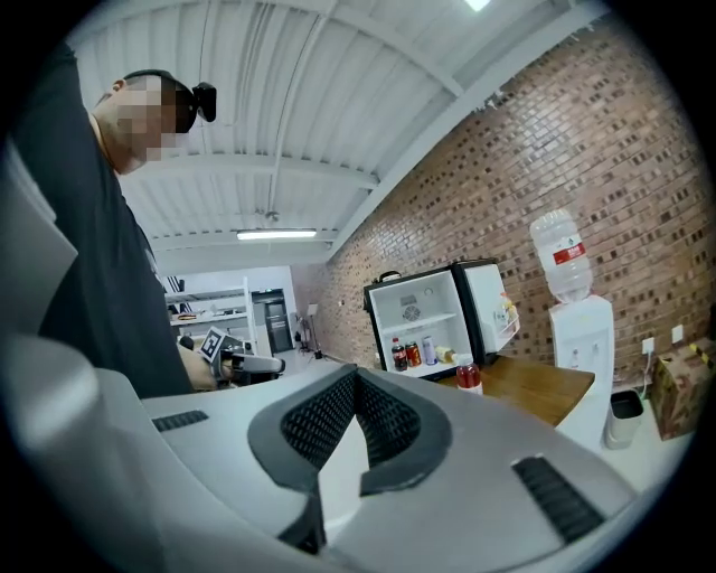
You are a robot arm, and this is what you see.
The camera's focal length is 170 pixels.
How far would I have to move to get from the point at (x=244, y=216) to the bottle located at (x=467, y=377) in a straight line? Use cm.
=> 307 centimeters
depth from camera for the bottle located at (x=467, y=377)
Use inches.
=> 14 inches
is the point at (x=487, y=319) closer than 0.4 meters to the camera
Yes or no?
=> No
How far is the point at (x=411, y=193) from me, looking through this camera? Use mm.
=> 1662 millimeters
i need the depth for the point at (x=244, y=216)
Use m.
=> 2.26 meters
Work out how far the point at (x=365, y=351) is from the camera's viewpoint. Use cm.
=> 289 centimeters
